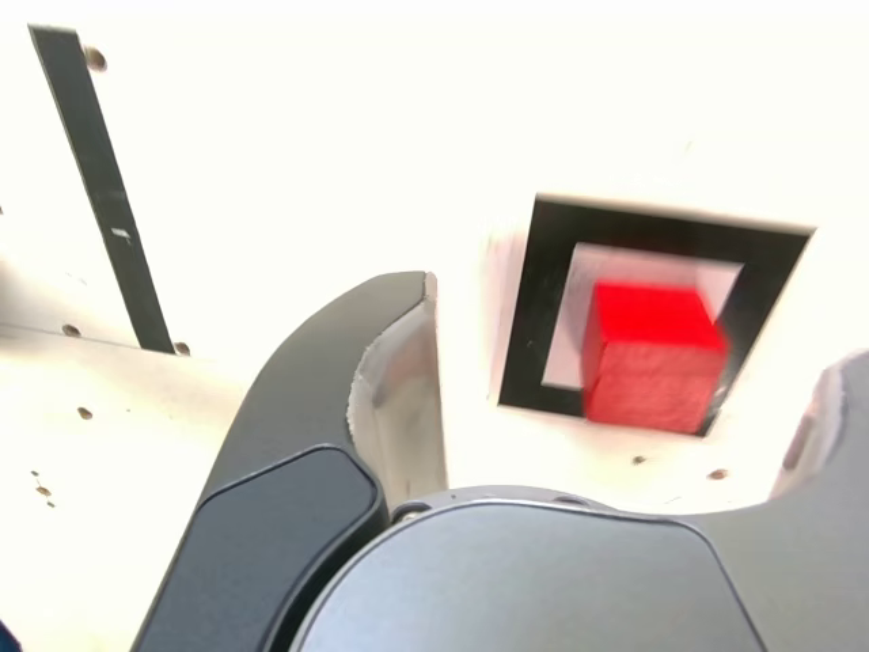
To centre the narrow black strip in the photo, should the camera be panned right or left?
left
If only the right half of the picture were kept, would the narrow black strip be cropped out?
yes
If you convert top-origin pixel y to y-up coordinates using y' = height - y, which has the larger y', the narrow black strip or the red cube near (652, 356)?
the narrow black strip
Taking the top-left corner as the origin, which would have the maximum y pixel coordinate, the narrow black strip or the red cube near (652, 356)?
the red cube
